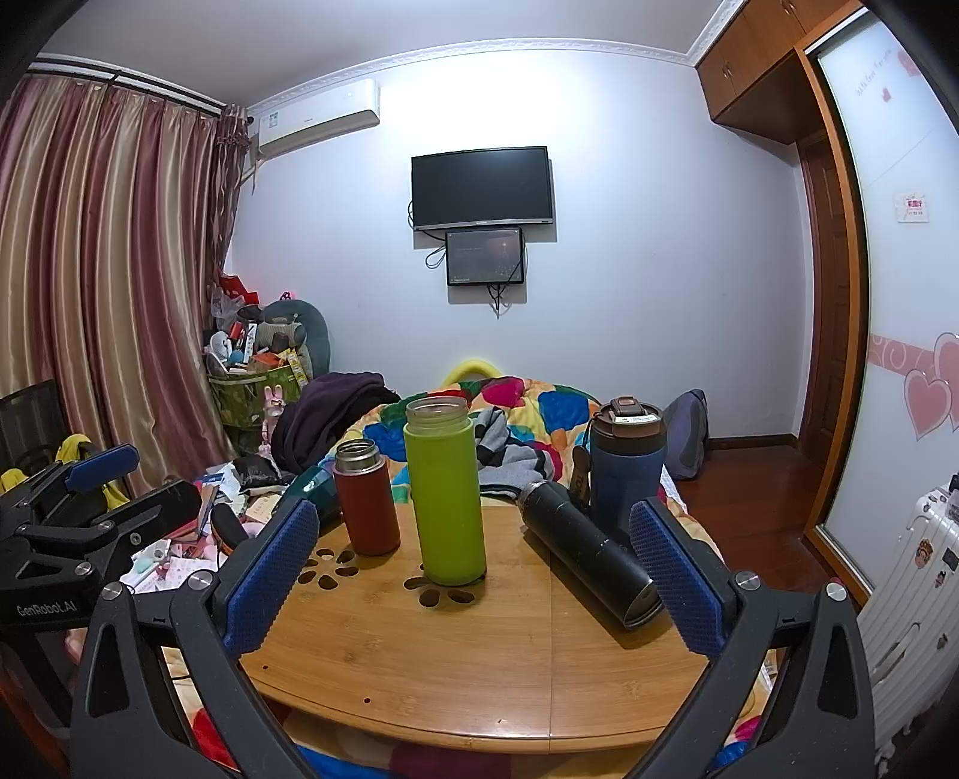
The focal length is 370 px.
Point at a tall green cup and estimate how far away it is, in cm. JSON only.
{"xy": [441, 447], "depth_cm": 30.4}
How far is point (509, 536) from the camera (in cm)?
42.0
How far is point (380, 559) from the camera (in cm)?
38.5
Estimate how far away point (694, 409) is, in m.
1.693
